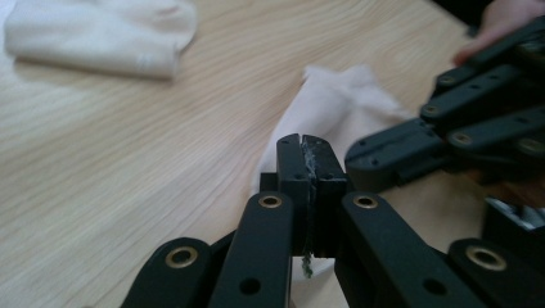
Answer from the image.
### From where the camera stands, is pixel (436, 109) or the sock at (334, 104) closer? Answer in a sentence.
Pixel (436, 109) sits closer.

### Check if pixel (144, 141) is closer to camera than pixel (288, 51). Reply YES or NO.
YES

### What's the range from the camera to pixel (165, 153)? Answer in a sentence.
It's 14.4 cm away.

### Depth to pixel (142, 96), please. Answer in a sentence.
Its depth is about 15.9 cm.

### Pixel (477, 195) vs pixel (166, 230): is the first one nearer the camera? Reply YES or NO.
NO

